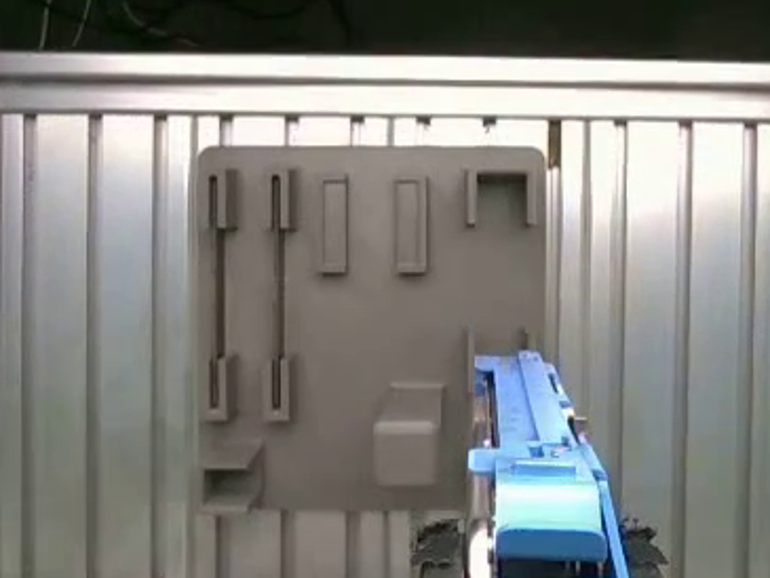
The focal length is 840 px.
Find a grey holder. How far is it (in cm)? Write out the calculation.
Pixel: (359, 268)
Edge pixels: (370, 148), (370, 509)
Size in pixels = 509 − 148 = 361 px
Actual size ≈ 21.7 cm
Distance from the camera = focal length × actual size / size in pixels = 840 × 21.7 / 361 = 50.5 cm
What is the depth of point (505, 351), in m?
0.500
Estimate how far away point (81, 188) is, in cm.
50.4
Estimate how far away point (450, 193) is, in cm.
49.7
